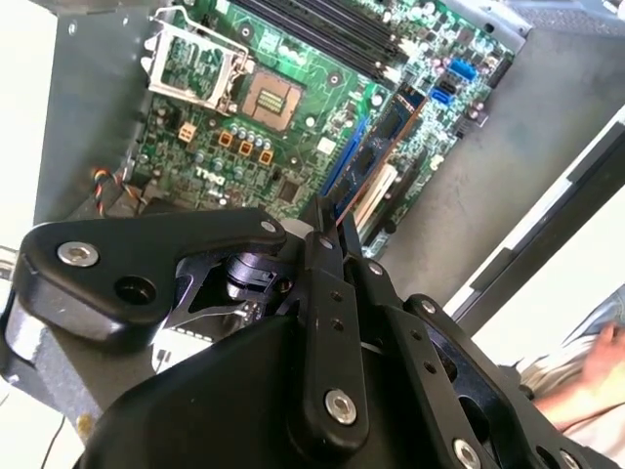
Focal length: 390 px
Find the distance between point (422,316) and the camera.
11.0 cm
Find the distance between point (462,238) and the camera.
28.7 cm
Find the distance between point (42,372) and the camera.
6.9 cm
Find the distance between point (118,330) and the camera.
6.4 cm
Find the distance between point (457,315) and the camera.
23.4 cm
Find the distance between point (492,105) and the camera.
30.8 cm
